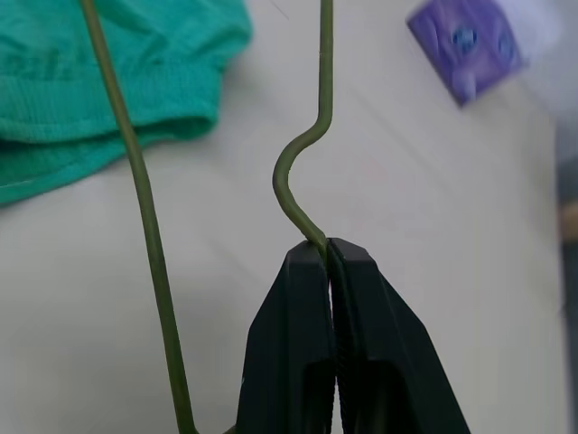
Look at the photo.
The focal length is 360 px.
1. What's the camera depth reading for the surface at (476, 57)? In centimeters, please. Leave out the unit.
37.7
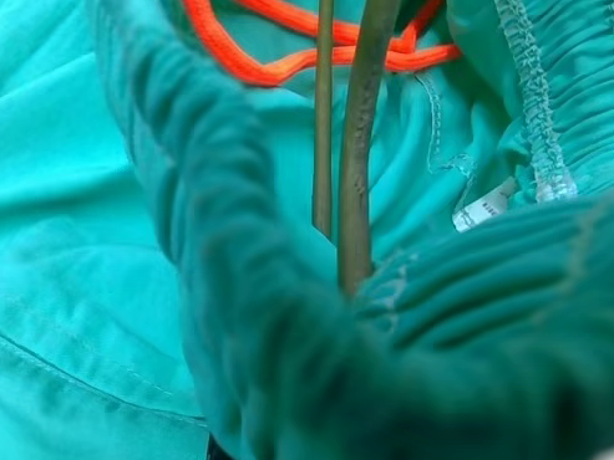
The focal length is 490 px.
2. What's the camera depth reading for the surface at (558, 159)? In centimeters, please. Leave out the unit.
12.8
